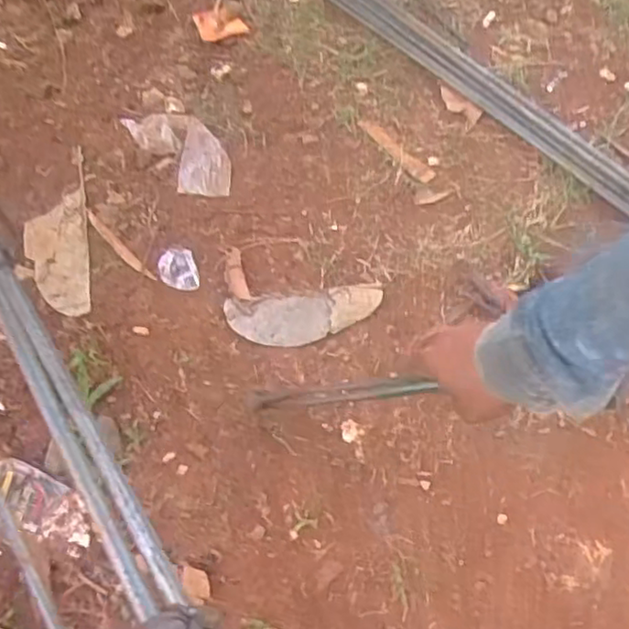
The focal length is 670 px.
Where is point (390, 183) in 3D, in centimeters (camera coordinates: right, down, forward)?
(8.9, -15.3, 78.8)

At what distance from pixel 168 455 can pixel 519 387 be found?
333 mm

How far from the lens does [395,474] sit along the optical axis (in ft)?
2.07

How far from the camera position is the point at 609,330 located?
0.40 meters

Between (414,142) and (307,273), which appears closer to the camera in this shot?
(307,273)

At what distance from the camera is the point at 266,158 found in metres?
0.81

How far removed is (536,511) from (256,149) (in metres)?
0.51

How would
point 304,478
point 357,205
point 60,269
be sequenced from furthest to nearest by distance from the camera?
1. point 357,205
2. point 60,269
3. point 304,478

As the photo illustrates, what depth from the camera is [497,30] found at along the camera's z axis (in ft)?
3.04

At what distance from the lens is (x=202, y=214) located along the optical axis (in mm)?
765

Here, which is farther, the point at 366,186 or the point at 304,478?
the point at 366,186

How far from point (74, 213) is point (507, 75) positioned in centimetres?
57.4

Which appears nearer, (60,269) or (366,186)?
(60,269)

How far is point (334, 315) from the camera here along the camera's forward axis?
0.70 metres

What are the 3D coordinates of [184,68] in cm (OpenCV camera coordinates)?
(-17.2, -32.6, 89.1)

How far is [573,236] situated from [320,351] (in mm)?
319

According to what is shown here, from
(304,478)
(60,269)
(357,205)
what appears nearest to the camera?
(304,478)

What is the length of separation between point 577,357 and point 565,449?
0.24 meters

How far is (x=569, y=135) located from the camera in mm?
829

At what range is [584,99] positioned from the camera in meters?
0.87

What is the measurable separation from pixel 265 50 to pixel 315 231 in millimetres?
315

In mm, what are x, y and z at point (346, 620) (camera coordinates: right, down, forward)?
(27, 262, 575)

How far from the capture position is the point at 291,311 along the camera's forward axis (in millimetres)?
703
